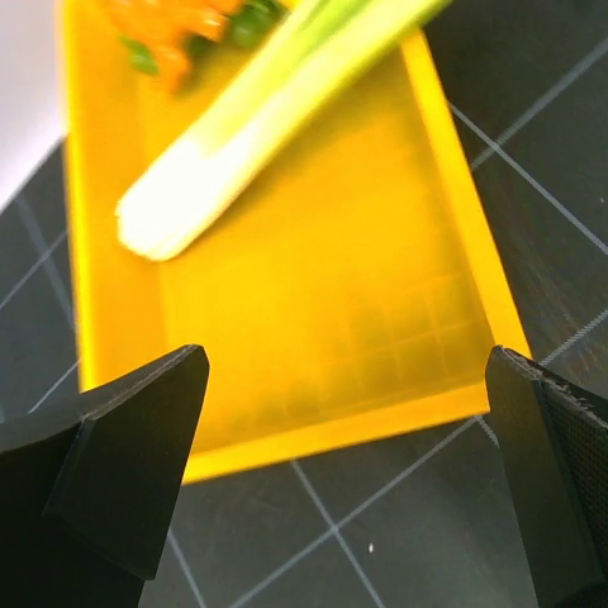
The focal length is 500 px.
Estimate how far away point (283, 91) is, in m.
0.270
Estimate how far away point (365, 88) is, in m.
0.317
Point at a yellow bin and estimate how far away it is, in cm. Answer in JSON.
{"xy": [346, 303], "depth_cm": 29.7}
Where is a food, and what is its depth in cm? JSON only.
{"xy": [327, 43], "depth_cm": 25.5}
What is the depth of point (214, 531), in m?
0.307
